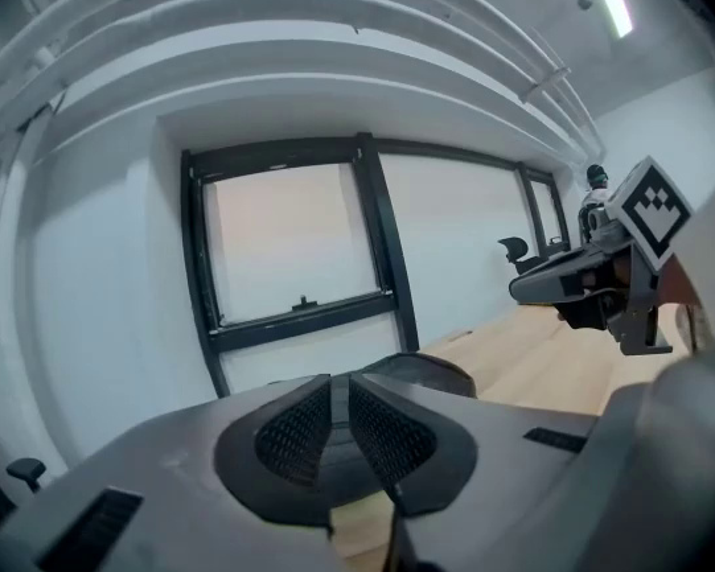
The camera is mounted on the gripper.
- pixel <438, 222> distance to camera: 1105 millimeters
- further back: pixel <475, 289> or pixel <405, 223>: pixel <475, 289>
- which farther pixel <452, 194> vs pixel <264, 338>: pixel <452, 194>
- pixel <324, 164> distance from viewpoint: 888 millimeters
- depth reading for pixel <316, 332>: 876 millimeters
